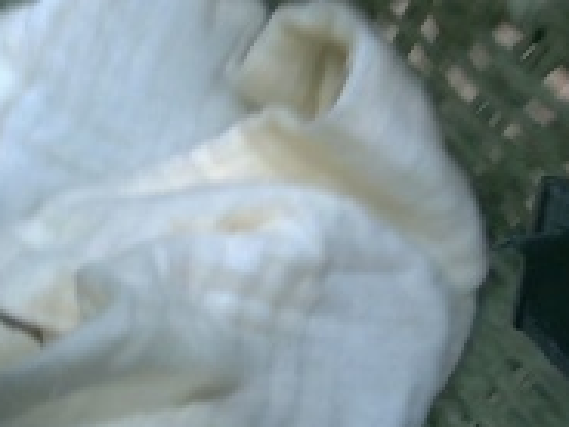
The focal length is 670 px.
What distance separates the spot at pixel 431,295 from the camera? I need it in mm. 157 mm
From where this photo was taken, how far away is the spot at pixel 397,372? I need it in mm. 150 mm
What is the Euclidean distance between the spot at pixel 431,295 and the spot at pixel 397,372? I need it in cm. 1.9 cm
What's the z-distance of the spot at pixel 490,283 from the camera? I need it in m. 0.186 m
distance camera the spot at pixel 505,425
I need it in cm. 17.5 cm
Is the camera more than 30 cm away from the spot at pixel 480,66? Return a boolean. false
